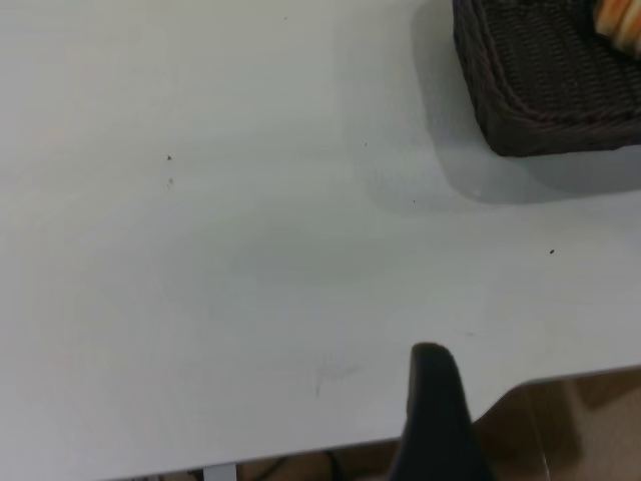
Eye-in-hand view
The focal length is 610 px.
> From the camera, how far is the basket at pixel (546, 79) (centimeters)? Return JSON.
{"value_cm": 49.3}
> depth from camera for the spot at (431, 132)
Use centimeters. Return JSON.
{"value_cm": 49.6}
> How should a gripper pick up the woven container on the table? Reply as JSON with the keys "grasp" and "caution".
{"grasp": "Pinch one of its side walls at the rim and lift gently", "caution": "Keep it level so that what is inside does not fall out"}
> From this vantage point, how far off is the spot at (364, 262) (centimeters)? Return JSON.
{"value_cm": 44.8}
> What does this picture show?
A dark woven basket with something striped orange and cream in it sits on a white tabletop, with a dark gripper finger showing at the bottom edge.
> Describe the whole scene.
A mostly bare white table with a few small dark specks fills most of the view, and a dark woven basket holding an orange and cream item is partly visible in the upper right corner. A dark gripper finger reaches in from the bottom edge. Beyond the table's edge, a brownish area can be seen below.
